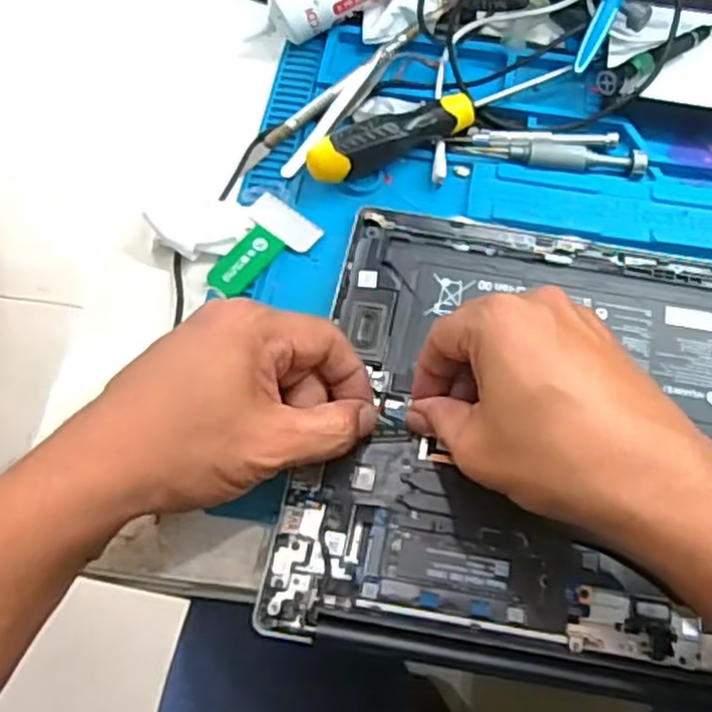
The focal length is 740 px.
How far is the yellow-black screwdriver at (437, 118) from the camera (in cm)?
45.1
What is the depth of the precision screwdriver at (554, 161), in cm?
45.4
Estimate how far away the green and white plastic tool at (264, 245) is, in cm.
42.3
